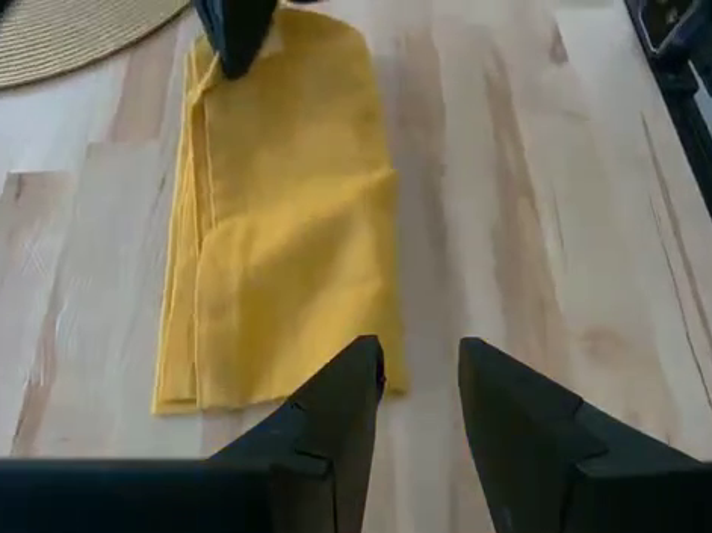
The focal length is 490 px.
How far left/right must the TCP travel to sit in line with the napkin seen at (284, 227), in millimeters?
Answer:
55 left
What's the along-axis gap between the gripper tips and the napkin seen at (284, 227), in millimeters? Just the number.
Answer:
157
